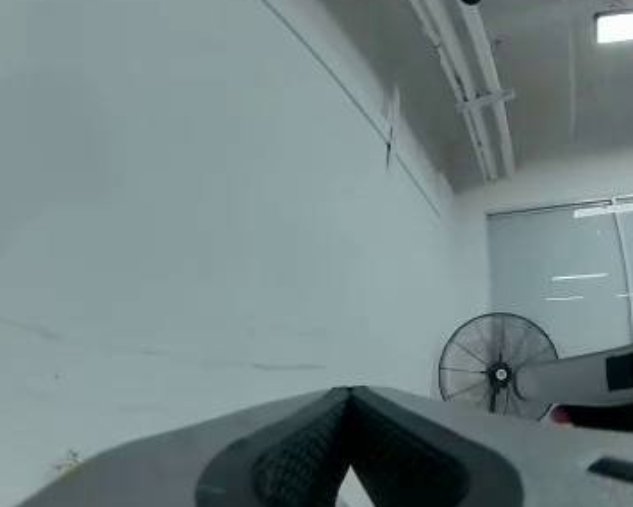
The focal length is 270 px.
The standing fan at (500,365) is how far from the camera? 142.8cm
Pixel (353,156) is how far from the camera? 107.6cm
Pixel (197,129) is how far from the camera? 57.5cm
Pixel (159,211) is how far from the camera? 50.7cm
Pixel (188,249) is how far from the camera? 54.8cm
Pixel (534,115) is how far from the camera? 208.9cm
